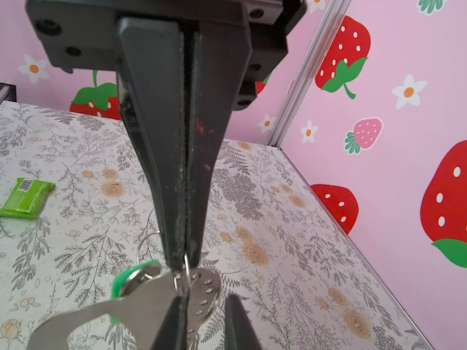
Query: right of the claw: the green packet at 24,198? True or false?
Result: False.
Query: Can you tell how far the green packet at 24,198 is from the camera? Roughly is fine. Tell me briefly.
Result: Depth: 40 centimetres.
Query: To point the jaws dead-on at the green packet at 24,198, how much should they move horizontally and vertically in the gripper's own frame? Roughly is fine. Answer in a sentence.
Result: Move 25 centimetres left and 15 centimetres down.
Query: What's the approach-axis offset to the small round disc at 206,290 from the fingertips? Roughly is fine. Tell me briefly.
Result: Around 2 centimetres forward.
